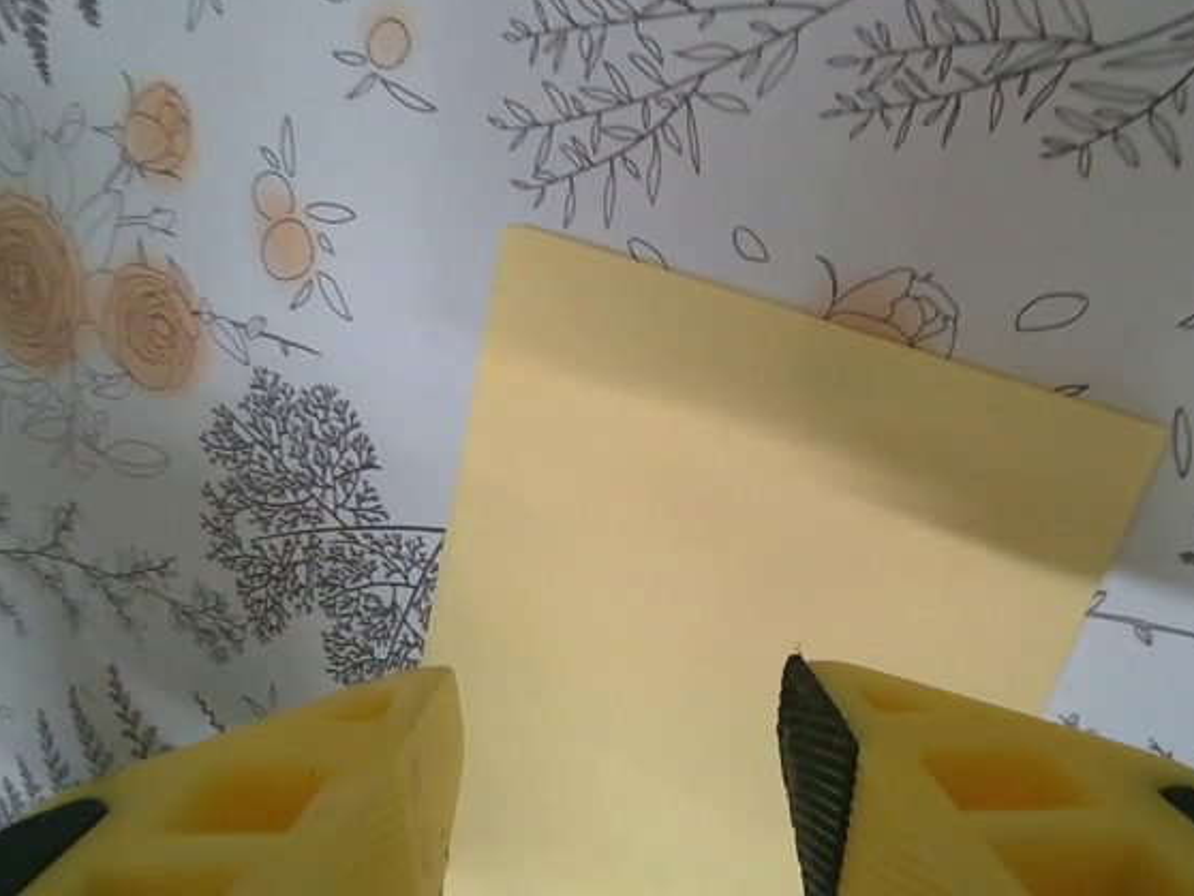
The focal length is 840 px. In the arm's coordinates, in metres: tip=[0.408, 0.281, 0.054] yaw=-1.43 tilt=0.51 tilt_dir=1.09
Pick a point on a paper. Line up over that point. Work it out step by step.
Paper: pixel (717, 484)
Where the gripper would land: (729, 577)
Offset right in the picture ≈ -0.001 m
Offset up in the picture ≈ 0.014 m
Picture right, in the arm's axes = (cos(yaw), sin(yaw)) = (cos(-1.43), sin(-1.43)) = (0.140, -0.990)
Picture up, in the arm's axes = (-sin(yaw), cos(yaw)) = (0.990, 0.140)
Move = offset right · picture right + offset up · picture up = -0.001 · (0.140, -0.990) + 0.014 · (0.990, 0.140) = (0.014, 0.003) m
Target = tip + move = (0.408, 0.281) + (0.014, 0.003) = (0.422, 0.284) m
Length of the move = √(0.014² + 0.003²) = 0.014 m
Already lined up (within 0.02 m)? 0.014 < 0.02, so yes
